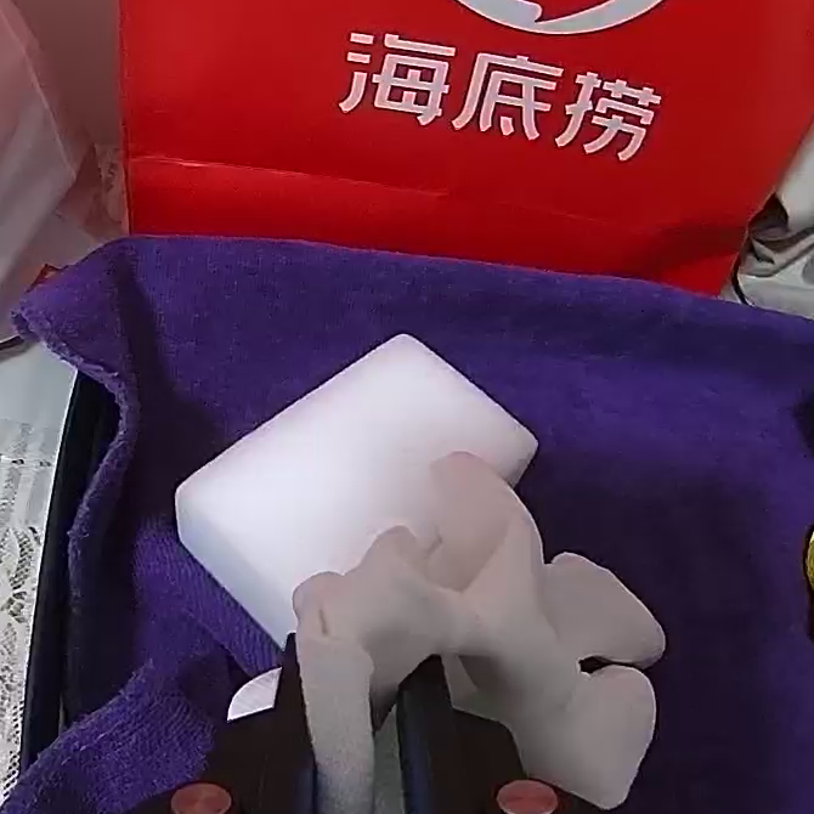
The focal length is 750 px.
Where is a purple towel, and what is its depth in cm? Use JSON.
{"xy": [689, 459], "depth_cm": 24.4}
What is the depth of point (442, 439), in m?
0.179
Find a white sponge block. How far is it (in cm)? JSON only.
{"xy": [298, 497], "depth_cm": 16.3}
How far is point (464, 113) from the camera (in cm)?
20.2
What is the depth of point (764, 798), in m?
0.174
